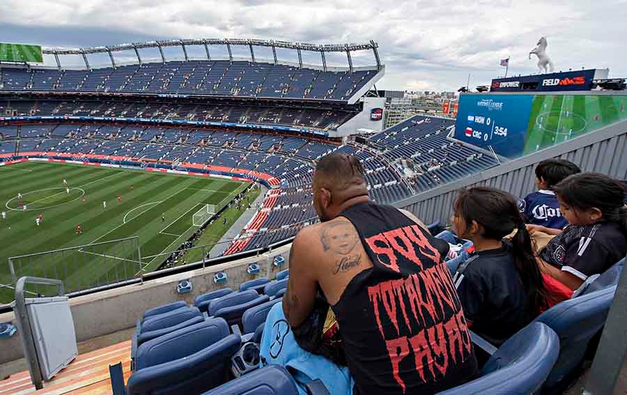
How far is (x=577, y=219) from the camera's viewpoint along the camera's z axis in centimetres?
255

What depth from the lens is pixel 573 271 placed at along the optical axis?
2391mm

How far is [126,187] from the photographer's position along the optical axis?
1178 inches

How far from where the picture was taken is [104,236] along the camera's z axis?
1998 cm

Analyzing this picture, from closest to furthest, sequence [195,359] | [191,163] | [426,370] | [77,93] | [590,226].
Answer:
1. [426,370]
2. [195,359]
3. [590,226]
4. [191,163]
5. [77,93]

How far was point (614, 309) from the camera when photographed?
1337 mm

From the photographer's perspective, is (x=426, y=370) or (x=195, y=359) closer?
(x=426, y=370)

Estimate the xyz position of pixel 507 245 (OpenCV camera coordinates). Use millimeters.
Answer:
(1229, 305, 2135)

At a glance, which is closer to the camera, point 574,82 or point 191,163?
point 574,82

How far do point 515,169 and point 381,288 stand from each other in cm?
671

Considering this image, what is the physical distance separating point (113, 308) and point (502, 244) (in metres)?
6.29

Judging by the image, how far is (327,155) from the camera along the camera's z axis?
1.88 m

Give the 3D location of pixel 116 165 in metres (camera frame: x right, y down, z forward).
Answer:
(-22.05, -3.59, 37.75)

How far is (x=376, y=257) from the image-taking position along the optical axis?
1.49m

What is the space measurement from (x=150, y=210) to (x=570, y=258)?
25907mm

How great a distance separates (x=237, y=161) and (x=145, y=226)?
16934mm

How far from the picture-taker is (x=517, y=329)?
2045mm

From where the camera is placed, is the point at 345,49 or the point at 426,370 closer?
the point at 426,370

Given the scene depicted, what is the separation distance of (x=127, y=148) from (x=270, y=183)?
72.5ft

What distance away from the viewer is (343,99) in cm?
3853

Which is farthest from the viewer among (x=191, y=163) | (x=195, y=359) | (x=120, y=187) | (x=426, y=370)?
(x=191, y=163)

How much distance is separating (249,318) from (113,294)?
159 inches

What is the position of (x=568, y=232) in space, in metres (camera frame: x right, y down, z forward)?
(1.97, 0.27, 2.61)
